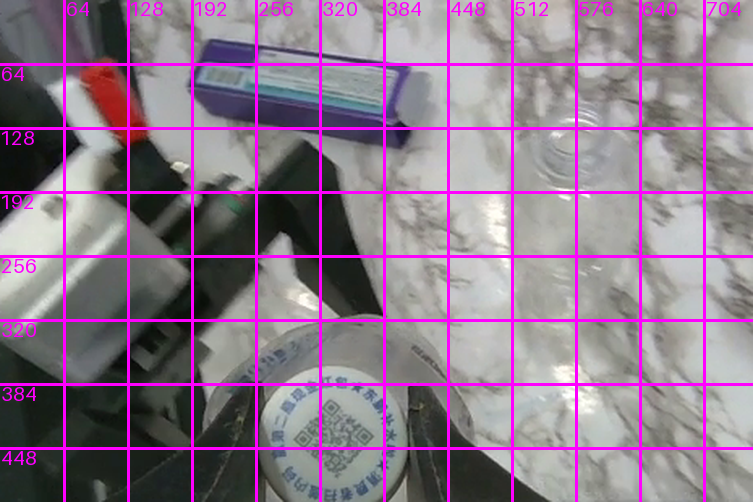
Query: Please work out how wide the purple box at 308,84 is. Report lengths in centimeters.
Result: Looks like 6.0cm.
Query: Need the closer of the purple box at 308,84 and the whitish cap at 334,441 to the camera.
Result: The whitish cap is closer to the camera.
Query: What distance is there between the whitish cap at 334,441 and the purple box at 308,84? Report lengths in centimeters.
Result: ~43.0cm
